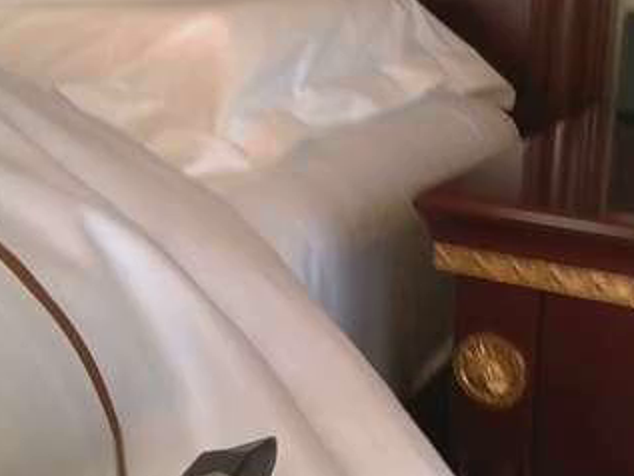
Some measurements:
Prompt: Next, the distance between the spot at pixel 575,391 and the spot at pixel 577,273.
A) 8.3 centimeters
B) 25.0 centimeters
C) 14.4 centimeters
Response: A)

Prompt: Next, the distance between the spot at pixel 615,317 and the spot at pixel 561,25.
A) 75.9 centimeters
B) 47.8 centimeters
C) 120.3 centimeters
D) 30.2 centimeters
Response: B)

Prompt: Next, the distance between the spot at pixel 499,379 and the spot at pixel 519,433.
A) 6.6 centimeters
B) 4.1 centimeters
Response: B)

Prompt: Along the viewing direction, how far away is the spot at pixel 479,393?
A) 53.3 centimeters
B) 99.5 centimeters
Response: A)

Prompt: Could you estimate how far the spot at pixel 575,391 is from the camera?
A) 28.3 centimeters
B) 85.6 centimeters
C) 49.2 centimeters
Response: C)

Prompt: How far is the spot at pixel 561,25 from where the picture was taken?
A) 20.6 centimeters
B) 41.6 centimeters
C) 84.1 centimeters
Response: C)

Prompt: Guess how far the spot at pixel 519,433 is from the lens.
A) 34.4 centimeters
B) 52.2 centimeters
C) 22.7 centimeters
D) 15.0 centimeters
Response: B)

